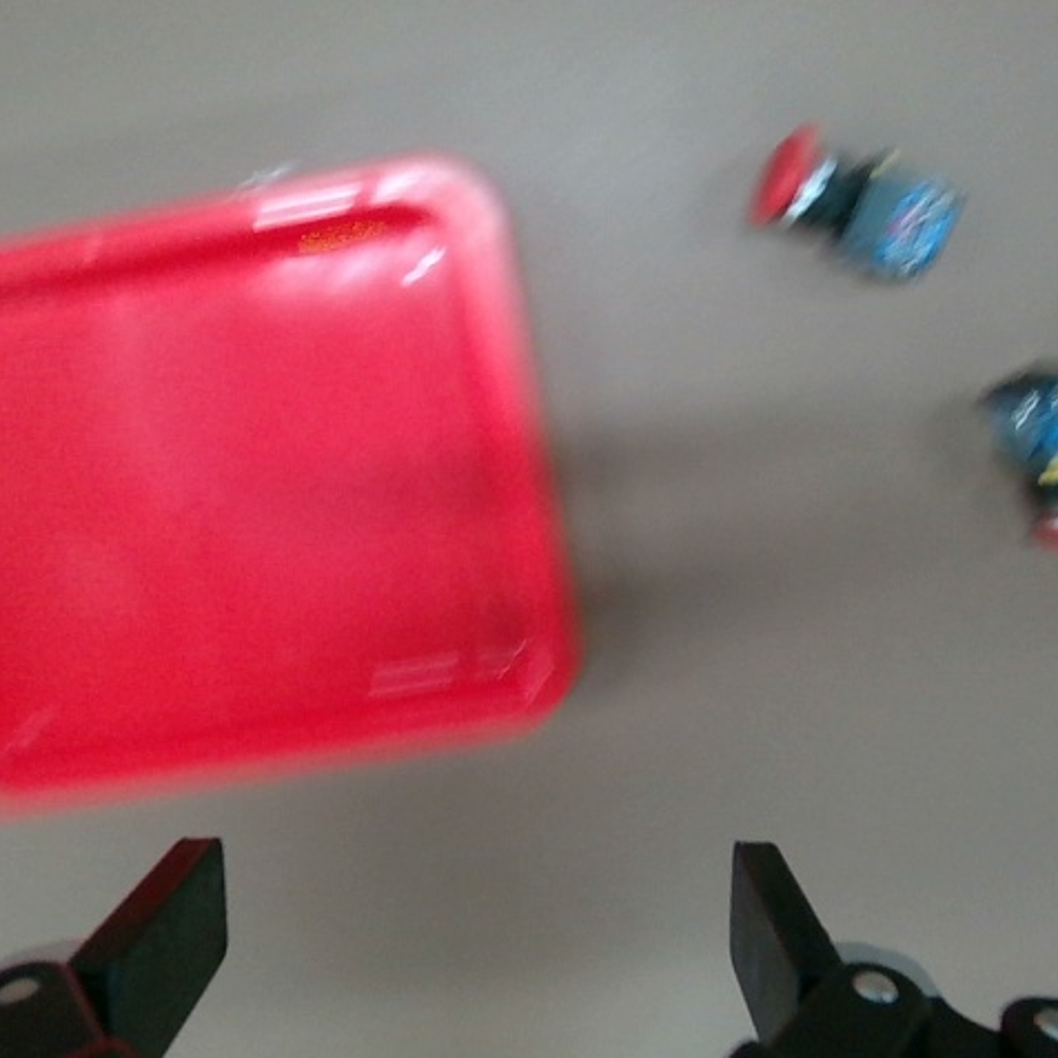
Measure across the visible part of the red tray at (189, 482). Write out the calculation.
Real span ≈ 27.3 cm
Edge pixels: (142, 215), (235, 771)
Span in pixels = √((235 − 142)² + (771 − 215)²) = 564 px
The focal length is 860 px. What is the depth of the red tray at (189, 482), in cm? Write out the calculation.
Distance = focal length × real span / span in pixels = 860 × 27.3 / 564 = 41.6 cm
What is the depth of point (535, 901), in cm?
49.8
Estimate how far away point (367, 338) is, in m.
0.406
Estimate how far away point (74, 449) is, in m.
0.424
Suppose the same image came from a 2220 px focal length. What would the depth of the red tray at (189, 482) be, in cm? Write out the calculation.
Distance = focal length × real span / span in pixels = 2220 × 27.3 / 564 = 107.5 cm
